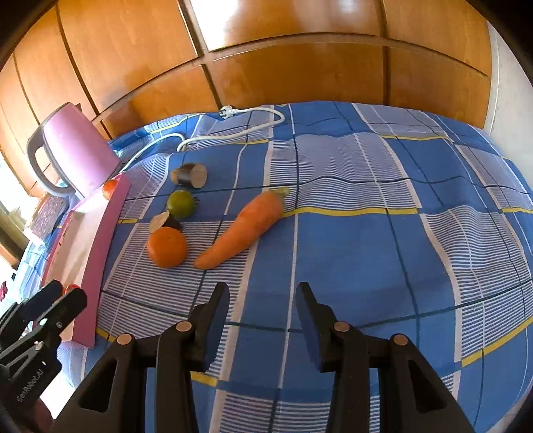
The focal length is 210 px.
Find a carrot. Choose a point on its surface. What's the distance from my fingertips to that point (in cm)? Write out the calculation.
Where the fingertips would meet: pixel (263, 288), depth ≈ 12.9 cm
Carrot: pixel (263, 211), depth ≈ 17.8 cm
Forward = object depth - fingertip depth = 17.8 - 12.9 = 4.9 cm
Right of the fingertips ≈ 0.0 cm
Down from the fingertips ≈ -5.5 cm
Total distance = √(forward² + right² + down²) = √(4.9² + 0.0² + (-5.5)²) = 7.4 cm
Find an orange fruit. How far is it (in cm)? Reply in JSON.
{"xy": [165, 244], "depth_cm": 17.1}
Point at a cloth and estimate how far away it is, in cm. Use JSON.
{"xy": [406, 226], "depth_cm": 15.7}
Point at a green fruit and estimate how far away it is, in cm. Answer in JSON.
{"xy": [180, 203], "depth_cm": 21.1}
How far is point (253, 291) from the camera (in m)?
0.15
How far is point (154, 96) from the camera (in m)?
0.37
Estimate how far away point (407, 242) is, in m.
0.15
